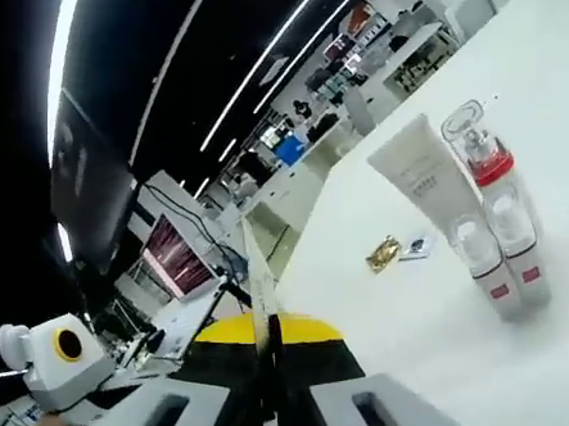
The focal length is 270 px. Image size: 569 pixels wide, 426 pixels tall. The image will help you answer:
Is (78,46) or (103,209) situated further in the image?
(78,46)

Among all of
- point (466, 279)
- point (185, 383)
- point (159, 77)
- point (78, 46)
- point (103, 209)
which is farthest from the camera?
point (159, 77)

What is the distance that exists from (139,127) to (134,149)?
1.484ft

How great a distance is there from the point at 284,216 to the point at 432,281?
9.936 feet

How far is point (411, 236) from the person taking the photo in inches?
15.99

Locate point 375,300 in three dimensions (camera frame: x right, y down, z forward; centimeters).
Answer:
(13.6, 13.2, 37.6)

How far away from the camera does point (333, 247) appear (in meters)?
0.64

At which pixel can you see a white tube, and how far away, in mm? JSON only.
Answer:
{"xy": [418, 171], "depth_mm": 195}

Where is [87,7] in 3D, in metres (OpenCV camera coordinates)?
(-1.449, -1.511, 1.161)

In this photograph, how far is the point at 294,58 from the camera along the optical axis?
4922 millimetres

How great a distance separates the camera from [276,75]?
5027 millimetres

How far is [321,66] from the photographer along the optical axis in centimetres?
504.9

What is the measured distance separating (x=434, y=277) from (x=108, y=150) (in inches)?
26.13

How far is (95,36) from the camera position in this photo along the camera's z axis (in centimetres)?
148.5

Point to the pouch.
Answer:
(258, 284)

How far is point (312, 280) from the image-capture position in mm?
602

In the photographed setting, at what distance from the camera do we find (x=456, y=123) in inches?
6.37

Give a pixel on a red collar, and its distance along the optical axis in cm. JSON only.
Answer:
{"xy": [488, 171], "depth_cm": 15.4}

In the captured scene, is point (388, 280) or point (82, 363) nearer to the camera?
point (82, 363)

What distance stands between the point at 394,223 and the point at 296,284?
0.977 feet
